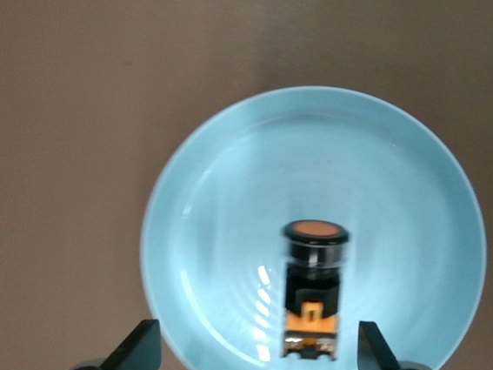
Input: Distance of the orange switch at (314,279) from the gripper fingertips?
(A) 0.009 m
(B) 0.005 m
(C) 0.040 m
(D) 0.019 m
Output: C
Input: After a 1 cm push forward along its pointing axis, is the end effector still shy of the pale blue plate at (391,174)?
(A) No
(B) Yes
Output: B
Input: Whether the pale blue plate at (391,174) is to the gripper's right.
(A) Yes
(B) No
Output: A
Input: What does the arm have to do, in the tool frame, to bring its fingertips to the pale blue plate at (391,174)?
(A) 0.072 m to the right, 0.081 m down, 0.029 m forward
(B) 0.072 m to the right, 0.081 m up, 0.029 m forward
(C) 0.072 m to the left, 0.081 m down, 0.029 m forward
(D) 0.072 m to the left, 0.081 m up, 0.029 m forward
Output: B
